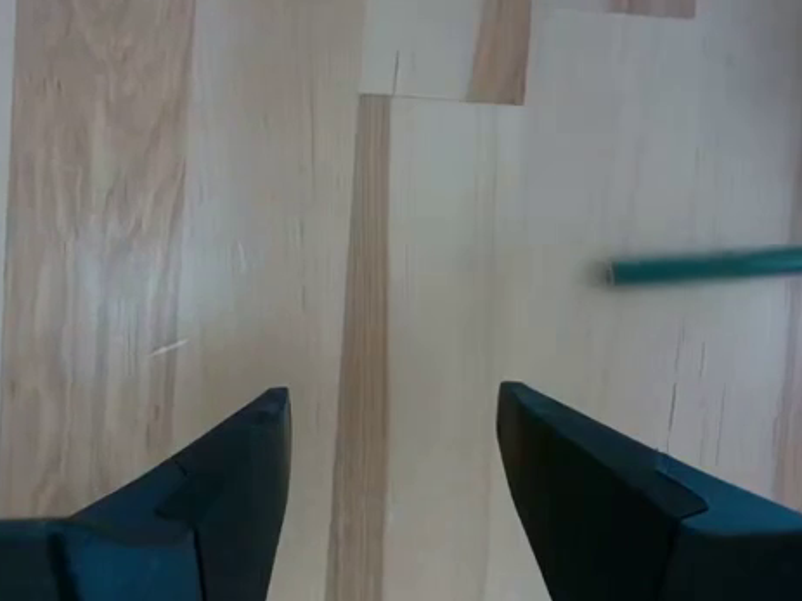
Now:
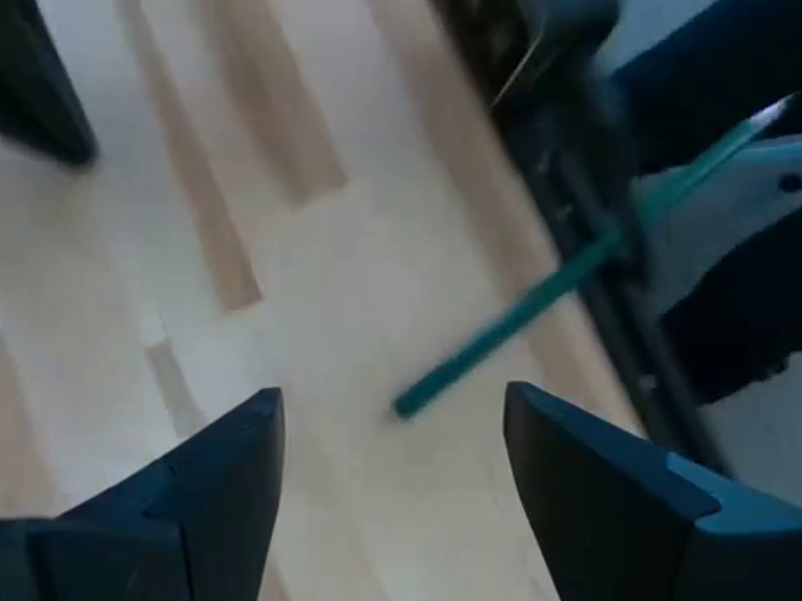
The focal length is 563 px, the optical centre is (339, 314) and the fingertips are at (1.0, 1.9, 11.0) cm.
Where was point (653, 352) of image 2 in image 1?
out of view
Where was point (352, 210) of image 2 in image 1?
[678, 50]
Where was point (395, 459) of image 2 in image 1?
[577, 326]
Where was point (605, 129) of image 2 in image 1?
out of view
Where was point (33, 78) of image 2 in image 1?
out of view
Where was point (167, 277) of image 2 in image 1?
[423, 24]
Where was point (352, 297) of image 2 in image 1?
[623, 151]
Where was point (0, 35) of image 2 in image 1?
out of view
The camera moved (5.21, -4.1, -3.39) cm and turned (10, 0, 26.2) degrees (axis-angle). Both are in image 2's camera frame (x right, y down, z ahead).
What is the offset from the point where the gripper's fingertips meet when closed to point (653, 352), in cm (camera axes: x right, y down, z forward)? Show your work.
Same point in image 1: out of view, so can't triangulate
Depth by eye ≈ 18.9 cm
Right of the camera ≈ 10.7 cm
Down from the camera ≈ 1.3 cm
From the fingertips = (right, down, depth) - fingertips = (10.7, 1.3, 18.9) - (1.0, 1.9, 11.0) = (9.7, -0.6, 7.9) cm
Between the fingers? no
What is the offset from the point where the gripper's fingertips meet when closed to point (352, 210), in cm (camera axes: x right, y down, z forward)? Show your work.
Same point in image 1: (678, 50)
Lens distortion: small
Corrected for the turn = (678, 50) rotated by (-10, 0, -26.2) degrees = (532, 50)
Parallax in x = 532 - 352 = 180 px
Pixels from centre = 532 - 339 = 193 px
Depth = (focal length * move right - pixels from centre * move ahead) / parallax = (563 * 5.21 - 193 * (-3.39)) / 180 = (2933.23 - (-654.27)) / 180 = 3587.5 / 180 = 19.9 cm
Right of the camera = (x - centre x) * depth / focal length = (352 - 339) * 19.9 / 563 = 0.5 cm
Down from the camera = (y - centre y) * depth / focal length = (210 - 314) * 19.9 / 563 = -3.7 cm
From the fingertips = (right, down, depth) - fingertips = (0.5, -3.7, 19.9) - (1.0, 1.9, 11.0) = (-0.5, -5.6, 8.9) cm
Between the fingers? no
